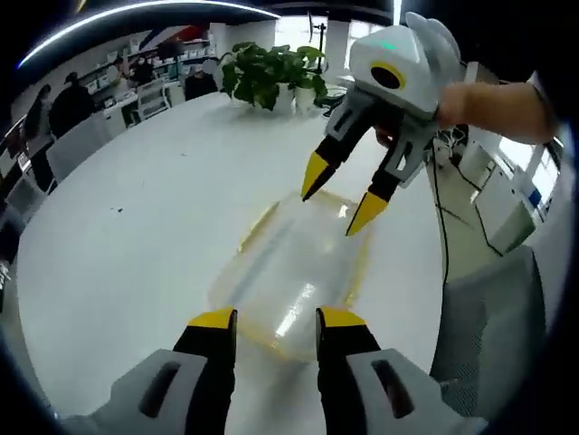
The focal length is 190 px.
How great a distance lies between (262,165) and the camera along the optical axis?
388mm

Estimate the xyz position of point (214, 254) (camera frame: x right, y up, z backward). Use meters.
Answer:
(-0.094, -0.047, -0.245)

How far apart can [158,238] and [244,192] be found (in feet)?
0.546

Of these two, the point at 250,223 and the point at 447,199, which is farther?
the point at 447,199

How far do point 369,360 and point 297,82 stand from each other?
0.694 meters

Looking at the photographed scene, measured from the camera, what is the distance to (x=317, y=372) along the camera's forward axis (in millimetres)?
153

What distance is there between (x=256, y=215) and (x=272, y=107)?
46.2 centimetres

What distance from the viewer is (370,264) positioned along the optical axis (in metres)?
0.248

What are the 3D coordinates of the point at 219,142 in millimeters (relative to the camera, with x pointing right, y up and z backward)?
(-172, 202, -458)

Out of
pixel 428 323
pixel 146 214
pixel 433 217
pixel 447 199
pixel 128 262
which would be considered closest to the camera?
pixel 428 323

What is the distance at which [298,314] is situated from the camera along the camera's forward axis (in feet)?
0.653

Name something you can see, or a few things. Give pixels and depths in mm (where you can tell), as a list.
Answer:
- white table (127, 245): 236 mm
- clear container (295, 272)

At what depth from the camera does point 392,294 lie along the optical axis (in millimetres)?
214

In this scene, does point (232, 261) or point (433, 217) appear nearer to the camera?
point (232, 261)

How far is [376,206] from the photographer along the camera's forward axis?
151 millimetres

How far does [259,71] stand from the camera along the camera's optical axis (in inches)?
17.54

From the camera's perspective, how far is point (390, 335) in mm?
177

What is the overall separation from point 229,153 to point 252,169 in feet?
0.304
